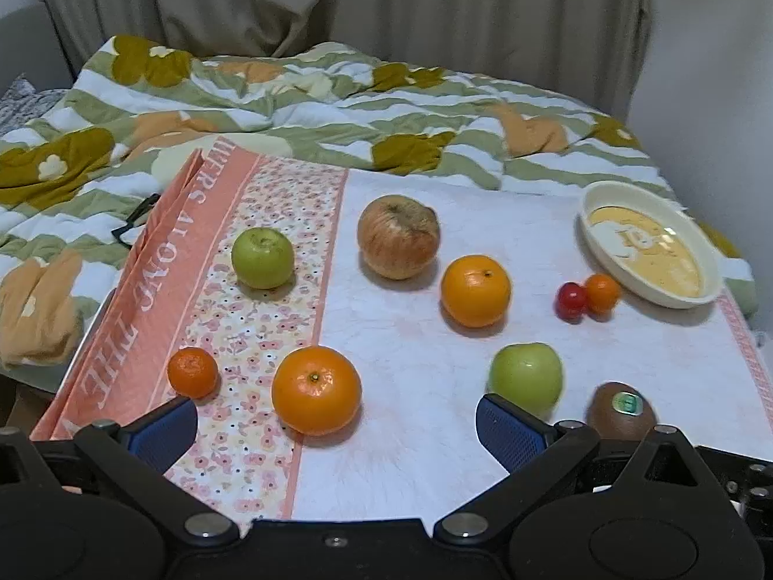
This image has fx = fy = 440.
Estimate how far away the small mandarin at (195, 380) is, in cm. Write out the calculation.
True span ~ 3.9 cm
Edge pixels: (184, 348), (202, 401)
Apparent span = sqrt((202 - 184)**2 + (401 - 348)**2) = 56 px
Distance from the camera = focal length * true span / apparent span = 440 * 3.9 / 56 = 30.6 cm
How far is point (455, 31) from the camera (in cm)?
125.6
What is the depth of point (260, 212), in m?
0.44
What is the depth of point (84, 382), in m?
0.27
